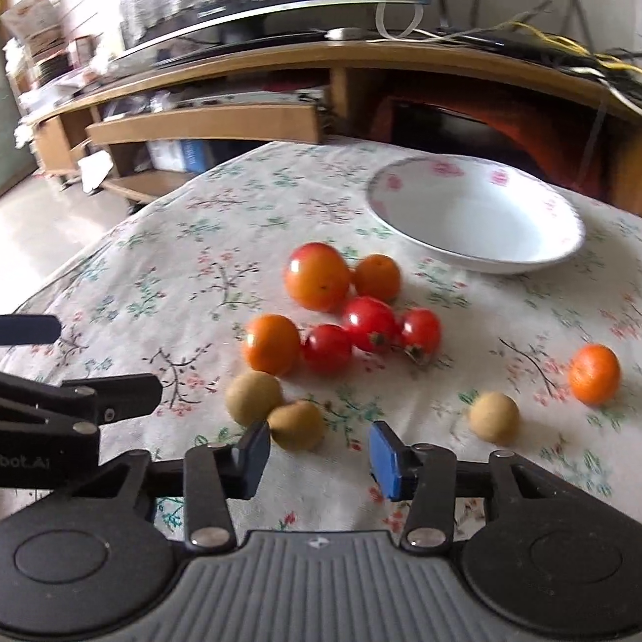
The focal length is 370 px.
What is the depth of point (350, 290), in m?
0.25
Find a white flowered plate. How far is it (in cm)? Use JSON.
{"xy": [480, 215], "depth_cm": 29.4}
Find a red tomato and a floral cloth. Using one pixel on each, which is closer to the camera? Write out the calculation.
Red tomato: pixel (327, 344), depth ≈ 19.7 cm
Floral cloth: pixel (165, 297), depth ≈ 26.4 cm
Comparison: 19.7 < 26.4
Closer to the camera: red tomato
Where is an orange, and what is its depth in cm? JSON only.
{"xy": [595, 373], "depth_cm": 15.7}
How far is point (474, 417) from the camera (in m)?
0.17
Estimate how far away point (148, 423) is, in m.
0.20
